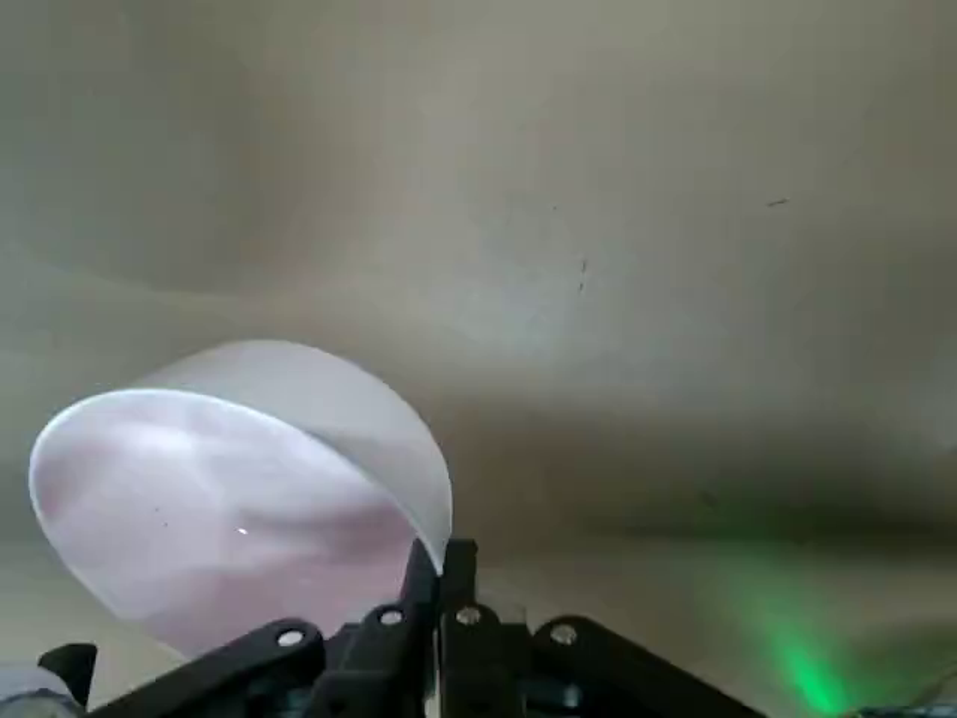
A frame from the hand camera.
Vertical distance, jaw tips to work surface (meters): 0.161
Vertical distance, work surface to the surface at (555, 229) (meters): 0.000
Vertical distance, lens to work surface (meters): 0.268
